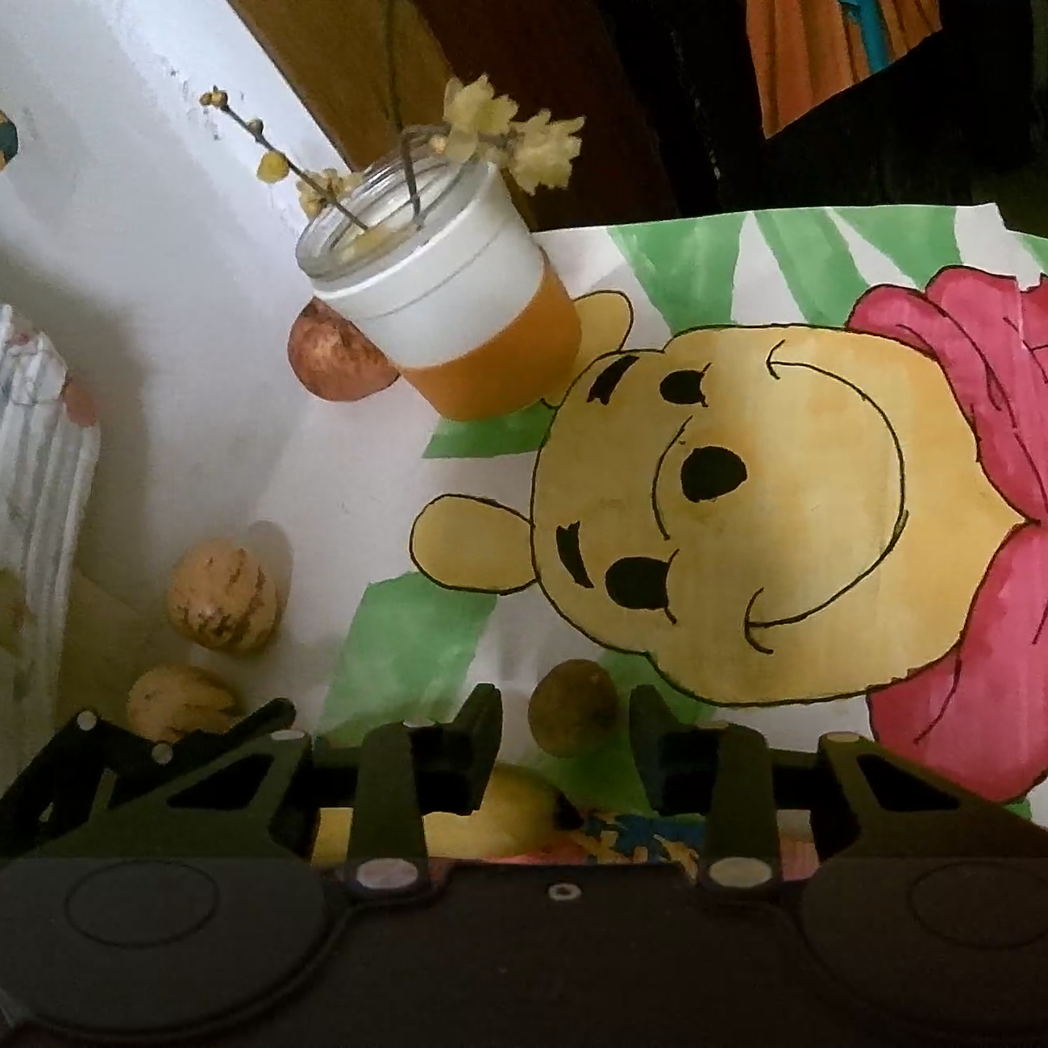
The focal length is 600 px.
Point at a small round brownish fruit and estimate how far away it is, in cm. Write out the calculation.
Position in the image: (573, 711)
Endpoints: (573, 659), (573, 756)
Span in the image = 756 - 659 = 97 px
Actual span ≈ 2.9 cm
Distance from the camera = focal length · actual span / span in the image = 600 · 2.9 / 97 = 17.9 cm
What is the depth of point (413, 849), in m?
0.061
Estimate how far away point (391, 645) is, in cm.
22.6
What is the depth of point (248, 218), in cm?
26.4
